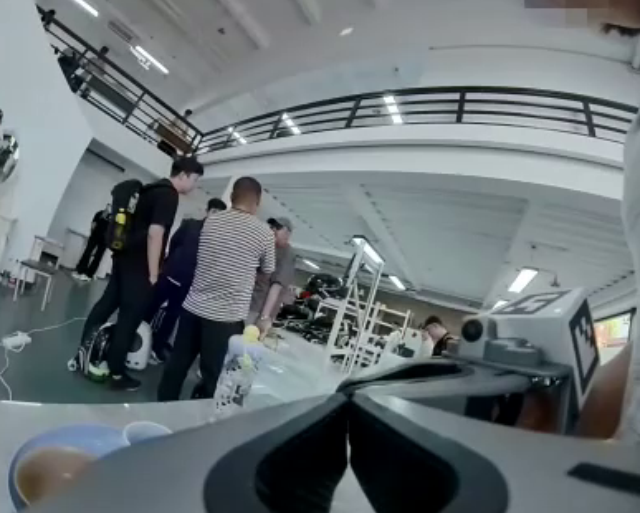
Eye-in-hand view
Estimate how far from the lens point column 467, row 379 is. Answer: 0.11 metres
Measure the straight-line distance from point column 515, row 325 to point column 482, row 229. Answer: 3.28 metres
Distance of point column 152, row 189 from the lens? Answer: 1.57 metres
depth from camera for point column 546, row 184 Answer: 1.36 metres
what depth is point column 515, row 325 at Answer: 0.14 metres
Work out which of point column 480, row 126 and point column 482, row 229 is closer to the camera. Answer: Point column 480, row 126
